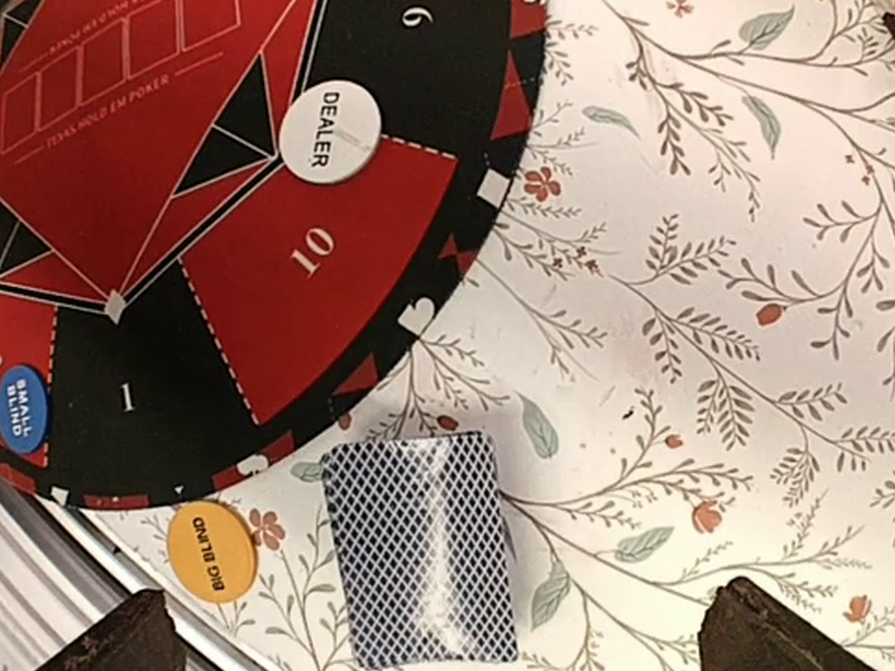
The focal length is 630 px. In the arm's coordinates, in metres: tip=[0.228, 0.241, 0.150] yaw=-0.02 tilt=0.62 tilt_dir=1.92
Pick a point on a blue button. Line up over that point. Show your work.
Blue button: pixel (21, 398)
Where the gripper would land: (534, 491)
Error right in the image ≈ -0.269 m
Error up in the image ≈ 0.034 m
Image right, in the arm's axes = (cos(yaw), sin(yaw)) = (cos(-0.02), sin(-0.02)) = (1.000, -0.020)
Image up, in the arm's axes = (-sin(yaw), cos(yaw)) = (0.020, 1.000)
Move = error right · image right + error up · image up = -0.269 · (1.000, -0.020) + 0.034 · (0.020, 1.000) = (-0.268, 0.039) m
Goal = tip + move = (0.228, 0.241) + (-0.268, 0.039) = (-0.040, 0.280) m
Distance to move = √((-0.268)² + 0.039²) = 0.271 m
Lined up to begin with (within 0.02 m)? 0.271 ≥ 0.02, so no
